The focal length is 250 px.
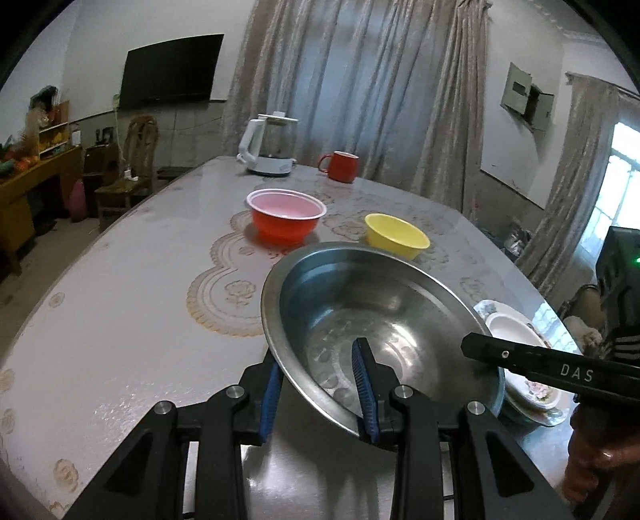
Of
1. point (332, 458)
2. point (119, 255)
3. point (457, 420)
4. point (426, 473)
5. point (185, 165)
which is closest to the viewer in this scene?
point (426, 473)

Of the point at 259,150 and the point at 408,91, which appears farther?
the point at 408,91

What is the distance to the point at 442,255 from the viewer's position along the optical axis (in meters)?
0.462

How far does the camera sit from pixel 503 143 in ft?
5.540

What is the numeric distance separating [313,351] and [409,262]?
117 mm

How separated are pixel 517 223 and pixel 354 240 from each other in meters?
2.747

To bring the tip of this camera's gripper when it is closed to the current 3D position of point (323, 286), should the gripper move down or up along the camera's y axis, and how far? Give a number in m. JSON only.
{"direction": "up", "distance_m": 0.029}

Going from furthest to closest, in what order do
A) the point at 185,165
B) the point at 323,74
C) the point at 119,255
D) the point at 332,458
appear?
the point at 185,165
the point at 323,74
the point at 119,255
the point at 332,458

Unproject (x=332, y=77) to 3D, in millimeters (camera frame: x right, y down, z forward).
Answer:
(102, -1474, 1355)

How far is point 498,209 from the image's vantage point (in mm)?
2102

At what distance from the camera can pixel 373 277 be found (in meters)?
0.210

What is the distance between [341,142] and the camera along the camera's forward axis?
5.503 feet

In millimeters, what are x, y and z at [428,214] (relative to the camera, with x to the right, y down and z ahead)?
(341, -201, 692)

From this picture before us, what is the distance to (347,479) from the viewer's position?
127mm

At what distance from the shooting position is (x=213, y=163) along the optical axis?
25.88 inches

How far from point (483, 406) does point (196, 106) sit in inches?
90.09

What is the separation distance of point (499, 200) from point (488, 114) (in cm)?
94.8

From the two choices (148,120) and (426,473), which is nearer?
(426,473)

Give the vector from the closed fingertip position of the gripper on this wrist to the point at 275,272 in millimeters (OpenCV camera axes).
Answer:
(-26, -39, 19)

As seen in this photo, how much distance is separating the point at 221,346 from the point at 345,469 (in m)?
0.141

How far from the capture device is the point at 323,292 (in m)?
0.189

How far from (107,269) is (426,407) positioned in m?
0.340

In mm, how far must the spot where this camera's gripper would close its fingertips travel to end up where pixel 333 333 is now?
56

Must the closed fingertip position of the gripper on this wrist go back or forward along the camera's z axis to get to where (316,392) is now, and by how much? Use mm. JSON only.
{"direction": "back", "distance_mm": 40}

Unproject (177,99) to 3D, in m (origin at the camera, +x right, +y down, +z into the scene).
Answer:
(-1.168, -1.487, 1.368)

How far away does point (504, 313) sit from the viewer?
0.270 meters

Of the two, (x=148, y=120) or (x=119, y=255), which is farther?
(x=148, y=120)
